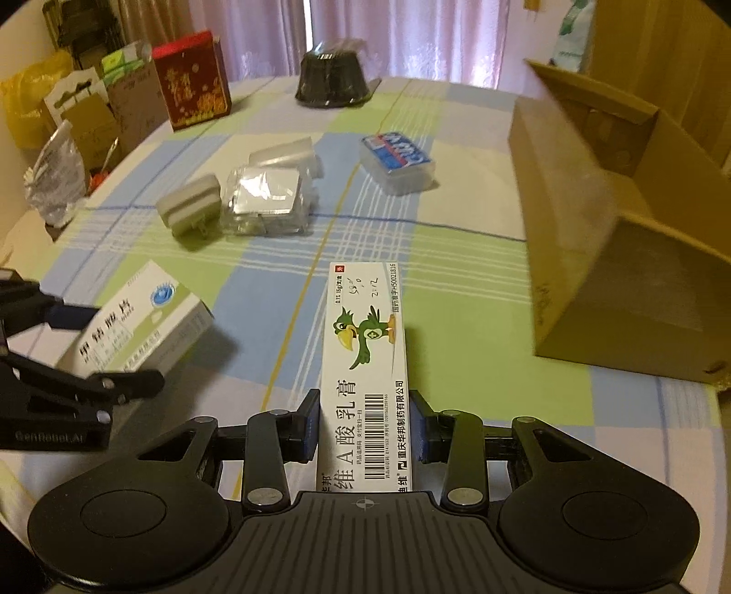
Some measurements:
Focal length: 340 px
(1) I'd like the distance from the camera to pixel <485, 42>.
(a) 2.95 meters (b) 1.70 meters (c) 0.98 meters
Solution: (c)
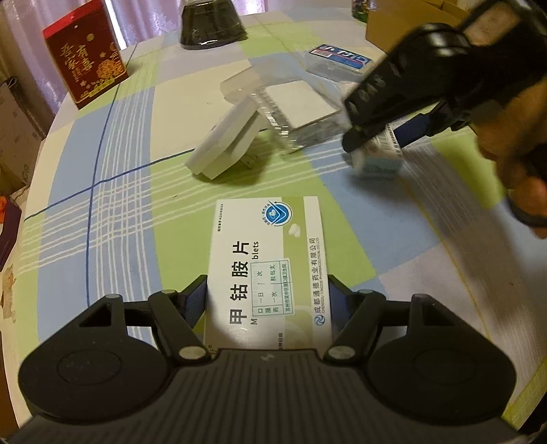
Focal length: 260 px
(2) I'd like the distance from the camera to pixel <210, 200>.
(a) 0.10 meters (b) 0.41 meters (c) 0.05 meters (d) 0.21 meters
Solution: (d)
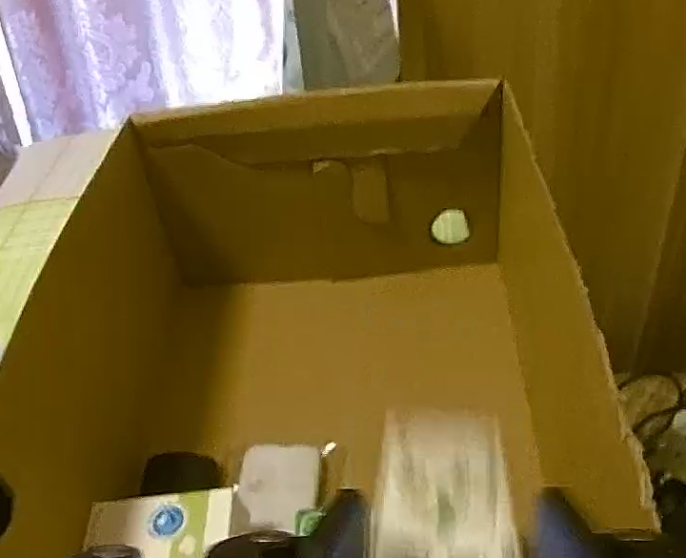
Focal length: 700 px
(3) I'd like the distance from the camera to pixel <127, 155>.
(a) 0.57 meters (b) 0.38 meters
Solution: (b)
